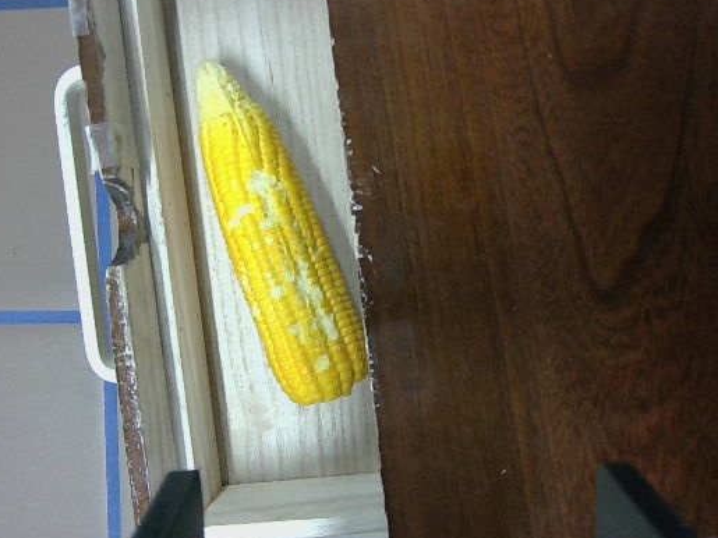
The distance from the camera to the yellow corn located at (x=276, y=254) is 32.1 centimetres.
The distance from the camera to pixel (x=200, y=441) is 34.6 centimetres.
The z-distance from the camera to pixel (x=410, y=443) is 27.3 centimetres.
